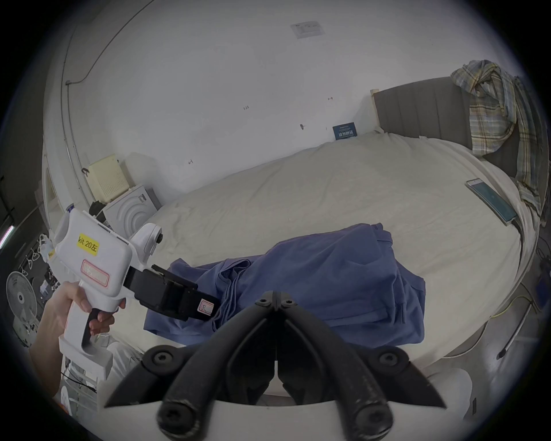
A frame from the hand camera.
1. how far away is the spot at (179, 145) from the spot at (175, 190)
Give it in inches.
~17.9 inches
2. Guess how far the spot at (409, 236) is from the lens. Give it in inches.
~8.0 inches
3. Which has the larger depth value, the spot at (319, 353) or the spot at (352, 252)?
The spot at (352, 252)
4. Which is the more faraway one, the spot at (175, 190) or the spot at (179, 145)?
The spot at (175, 190)
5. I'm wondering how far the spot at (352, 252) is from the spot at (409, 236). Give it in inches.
~5.0 inches
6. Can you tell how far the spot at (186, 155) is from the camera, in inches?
~48.4 inches
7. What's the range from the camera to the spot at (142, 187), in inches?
~49.8 inches
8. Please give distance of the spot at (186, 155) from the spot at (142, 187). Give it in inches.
~23.5 inches
